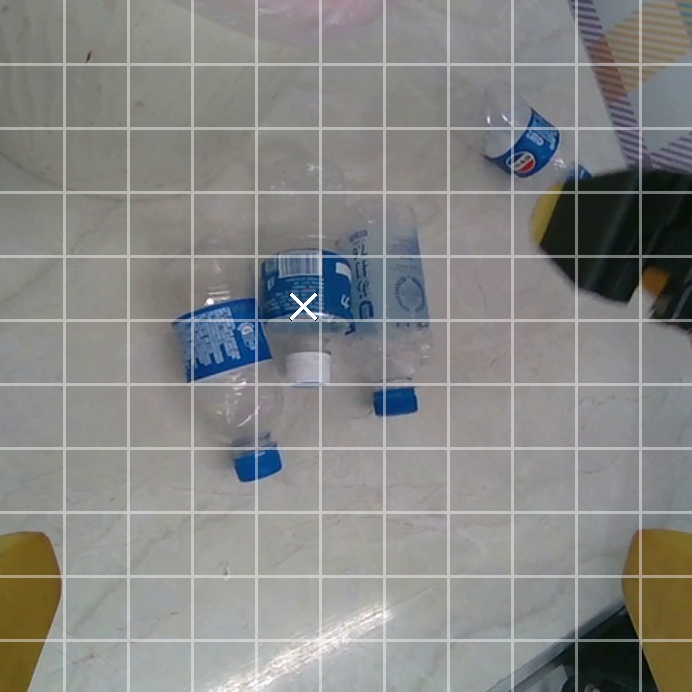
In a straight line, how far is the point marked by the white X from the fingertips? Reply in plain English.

Estimated at 293 millimetres.

